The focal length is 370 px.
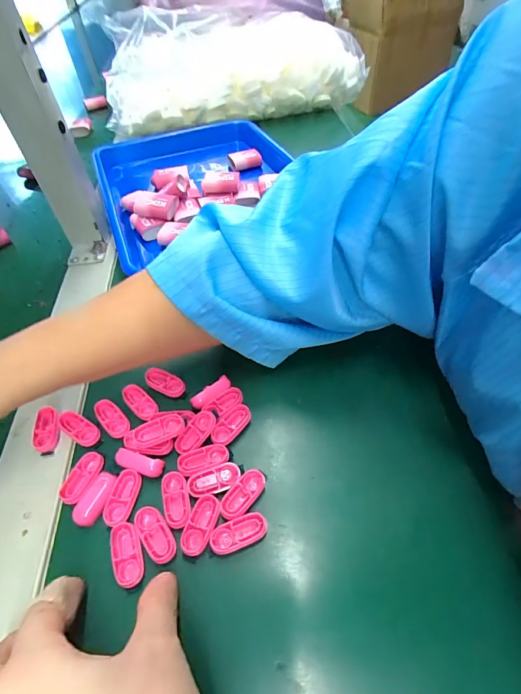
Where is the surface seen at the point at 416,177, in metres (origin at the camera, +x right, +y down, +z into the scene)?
(0.082, -0.089, 0.195)

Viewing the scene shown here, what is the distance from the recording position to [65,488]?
0.24m

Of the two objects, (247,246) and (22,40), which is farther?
(22,40)

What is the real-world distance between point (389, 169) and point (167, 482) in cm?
22.6

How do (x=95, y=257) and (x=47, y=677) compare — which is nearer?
(x=47, y=677)

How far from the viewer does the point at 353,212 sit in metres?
0.21

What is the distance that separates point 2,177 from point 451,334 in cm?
116.1

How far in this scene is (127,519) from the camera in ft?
0.74

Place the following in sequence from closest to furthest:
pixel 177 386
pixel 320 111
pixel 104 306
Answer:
1. pixel 104 306
2. pixel 177 386
3. pixel 320 111

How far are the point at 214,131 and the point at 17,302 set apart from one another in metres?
0.38

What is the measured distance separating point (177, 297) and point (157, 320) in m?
0.02

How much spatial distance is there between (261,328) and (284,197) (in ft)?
0.29

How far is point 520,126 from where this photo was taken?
0.528 feet

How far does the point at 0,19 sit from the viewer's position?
26.7cm

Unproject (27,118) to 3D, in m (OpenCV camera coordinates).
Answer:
(-0.202, -0.198, 0.322)

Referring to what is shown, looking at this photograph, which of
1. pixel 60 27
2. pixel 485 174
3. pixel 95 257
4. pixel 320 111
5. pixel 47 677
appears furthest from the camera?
pixel 60 27

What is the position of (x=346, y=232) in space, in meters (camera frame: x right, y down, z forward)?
(0.050, -0.066, 0.214)

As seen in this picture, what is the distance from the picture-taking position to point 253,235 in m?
0.24

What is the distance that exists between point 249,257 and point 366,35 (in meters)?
2.73

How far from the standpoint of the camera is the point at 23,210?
1040 millimetres

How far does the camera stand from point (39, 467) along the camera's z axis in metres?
0.26

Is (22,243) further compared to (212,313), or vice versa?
(22,243)

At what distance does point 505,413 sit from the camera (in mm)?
207
